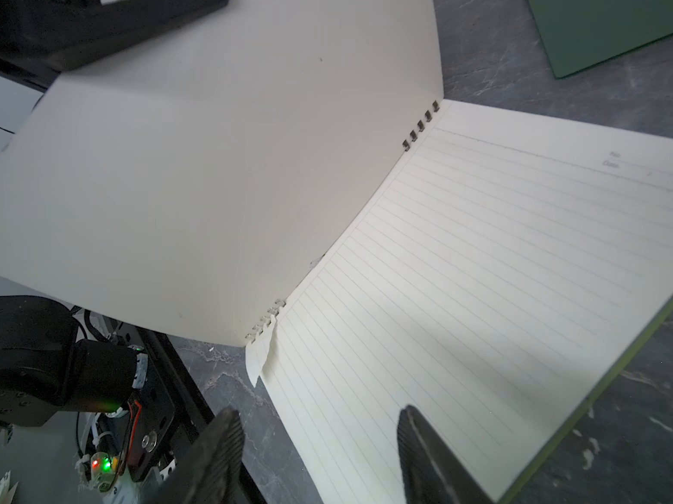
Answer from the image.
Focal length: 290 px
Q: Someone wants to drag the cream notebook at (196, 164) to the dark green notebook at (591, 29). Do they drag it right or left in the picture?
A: Right
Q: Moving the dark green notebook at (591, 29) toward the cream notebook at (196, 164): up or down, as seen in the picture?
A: Down
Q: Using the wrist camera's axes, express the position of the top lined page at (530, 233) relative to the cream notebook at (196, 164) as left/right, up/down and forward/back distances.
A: Right by 18.7 cm; down by 3.3 cm; forward by 1.8 cm
